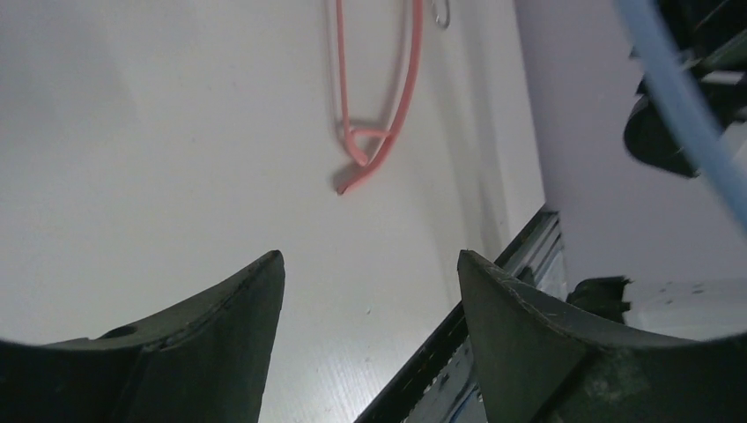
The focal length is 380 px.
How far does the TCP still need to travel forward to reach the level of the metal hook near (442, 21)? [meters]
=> That'd be 0.365 m.
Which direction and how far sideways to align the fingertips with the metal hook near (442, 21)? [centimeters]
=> Roughly 8.0 cm right.
